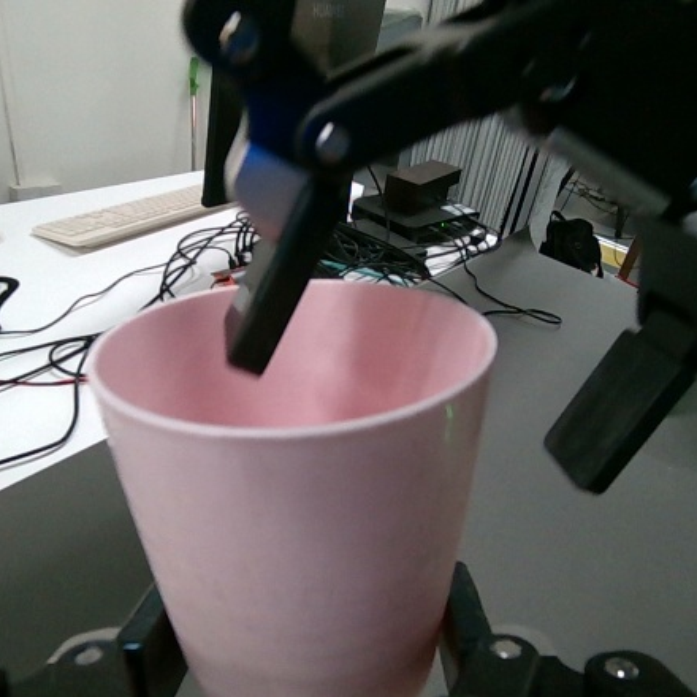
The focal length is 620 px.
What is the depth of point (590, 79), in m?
0.105
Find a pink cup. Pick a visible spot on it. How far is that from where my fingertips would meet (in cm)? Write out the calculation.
Where the fingertips would meet: pixel (318, 619), depth ≈ 16.4 cm
Pink cup: pixel (297, 495), depth ≈ 8.5 cm
Ahead = object depth - fingertip depth = 8.5 - 16.4 = -7.9 cm
Right of the fingertips ≈ 0.2 cm
Down from the fingertips ≈ -4.7 cm
Straight-line distance = √(ahead² + right² + down²) = √((-7.9)² + 0.2² + (-4.7)²) = 9.2 cm
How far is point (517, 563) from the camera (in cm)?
62.6
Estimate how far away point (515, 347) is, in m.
0.996
